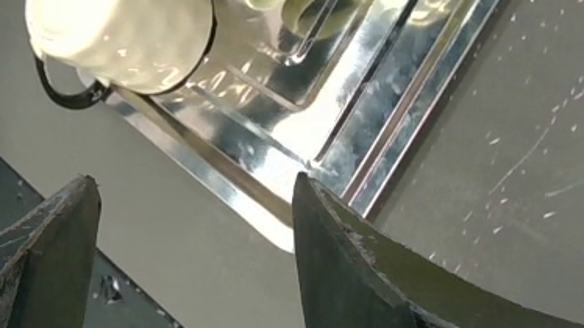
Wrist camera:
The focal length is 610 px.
am i left of the black handle seen at column 97, row 92
Answer yes or no.
Answer:
no
How far forward of the tool tip is the tray seen at column 324, row 86, along the tool axis? No need to be exact.
Answer:
0.15 meters
Is the tray seen at column 324, row 86 right of the gripper or left of it?
Answer:
right
By how much should the gripper move forward to bring its tips level with the black handle seen at column 97, row 92? No need to be exact.
Answer:
0.20 meters
